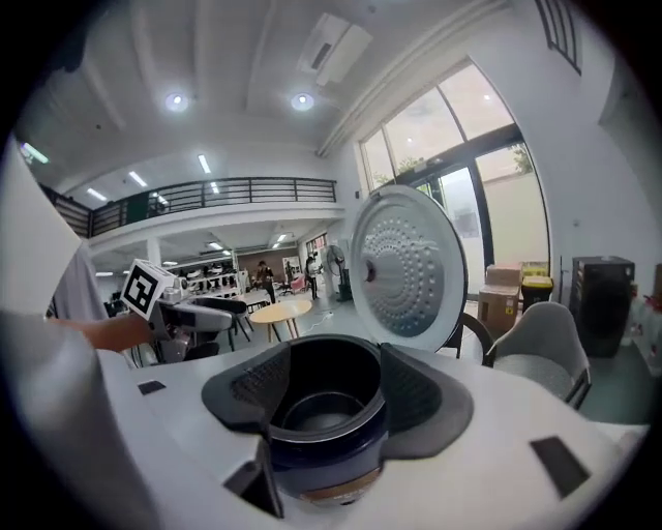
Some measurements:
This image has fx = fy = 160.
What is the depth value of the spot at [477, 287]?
approximately 241 cm

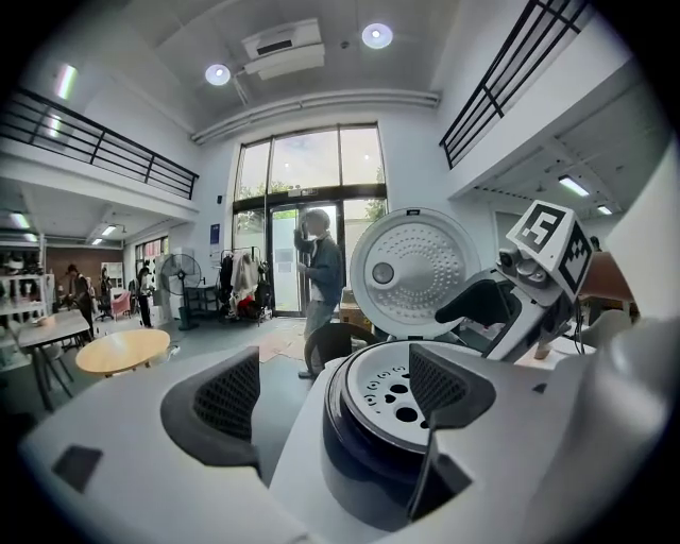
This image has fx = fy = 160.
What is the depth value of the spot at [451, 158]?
approximately 280 cm

